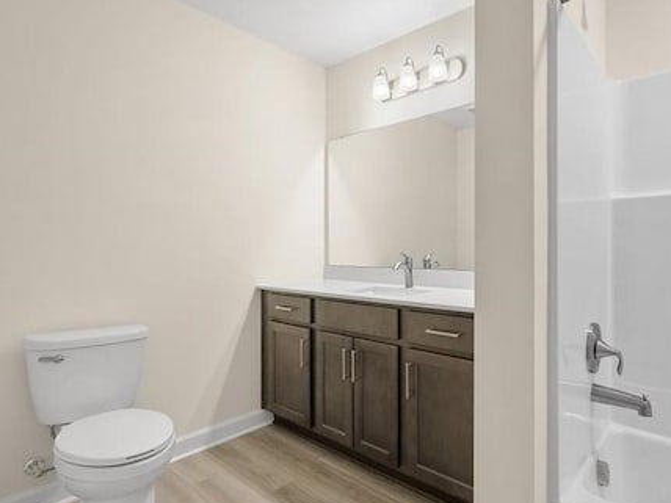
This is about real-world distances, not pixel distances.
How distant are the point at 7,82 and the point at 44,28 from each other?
0.29 meters

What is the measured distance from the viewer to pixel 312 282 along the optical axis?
116 inches

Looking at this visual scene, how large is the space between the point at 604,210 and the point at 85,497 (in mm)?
2108

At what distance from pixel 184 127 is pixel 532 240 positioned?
2.00m

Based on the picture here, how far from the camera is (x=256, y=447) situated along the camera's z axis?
2539 millimetres

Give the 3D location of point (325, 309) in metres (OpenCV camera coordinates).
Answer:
(-0.04, 0.30, 2.38)

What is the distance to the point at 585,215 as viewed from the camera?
54.5 inches

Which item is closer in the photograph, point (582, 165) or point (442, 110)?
point (582, 165)

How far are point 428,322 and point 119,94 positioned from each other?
1.81 metres

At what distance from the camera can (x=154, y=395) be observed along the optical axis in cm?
239

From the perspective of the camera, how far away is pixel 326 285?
2780 millimetres

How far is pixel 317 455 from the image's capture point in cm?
240

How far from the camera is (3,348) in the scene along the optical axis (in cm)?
197

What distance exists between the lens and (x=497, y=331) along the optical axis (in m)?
1.15

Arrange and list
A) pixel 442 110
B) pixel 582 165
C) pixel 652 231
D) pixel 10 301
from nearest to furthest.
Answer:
pixel 582 165 → pixel 652 231 → pixel 10 301 → pixel 442 110

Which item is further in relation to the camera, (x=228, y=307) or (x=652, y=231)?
(x=228, y=307)

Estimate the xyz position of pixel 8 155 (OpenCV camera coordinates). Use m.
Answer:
(-1.32, -0.39, 1.98)

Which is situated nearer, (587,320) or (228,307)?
(587,320)

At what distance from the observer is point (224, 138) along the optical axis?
2627mm

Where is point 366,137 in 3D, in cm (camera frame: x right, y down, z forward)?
(22, -76, 294)

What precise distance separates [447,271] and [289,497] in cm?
139

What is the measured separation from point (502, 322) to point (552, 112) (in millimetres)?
578

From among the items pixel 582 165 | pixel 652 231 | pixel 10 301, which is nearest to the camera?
pixel 582 165
